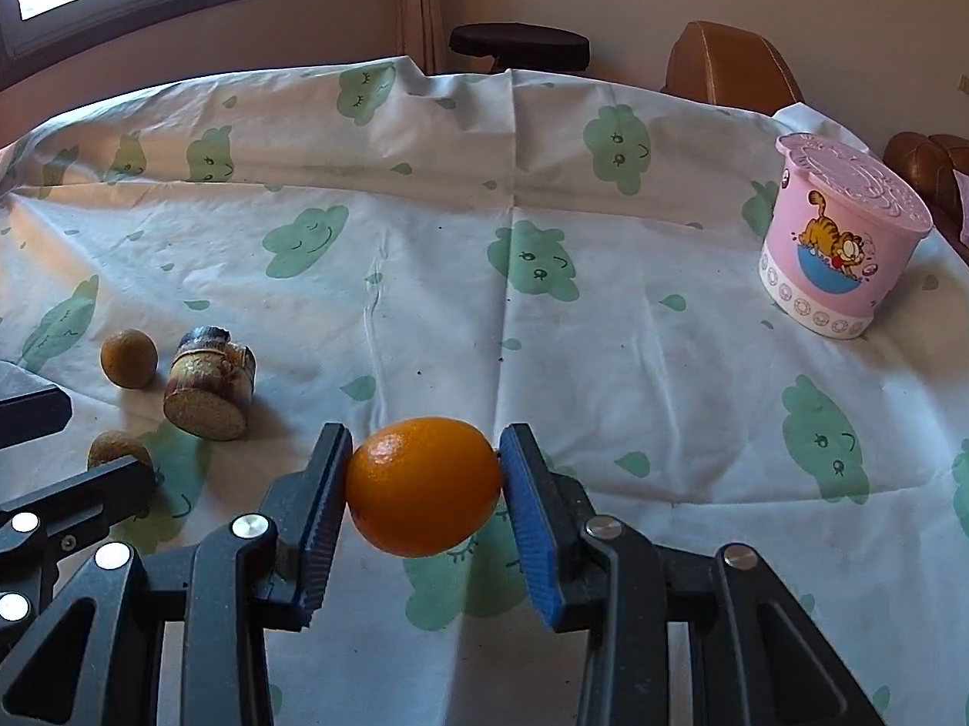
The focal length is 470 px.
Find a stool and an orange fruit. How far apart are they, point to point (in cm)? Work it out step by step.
Stool: pixel (517, 45), depth ≈ 161.1 cm
Orange fruit: pixel (423, 486), depth ≈ 9.8 cm
Difference across the image ≈ 115.0 cm
Depth difference = 161.1 − 9.8 = 151.3 cm
Total distance = √(difference across the image² + depth difference²) = √(115.0² + 151.3²) = 190.0 cm
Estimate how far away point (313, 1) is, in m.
1.49
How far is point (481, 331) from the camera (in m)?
0.19
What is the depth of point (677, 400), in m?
0.16
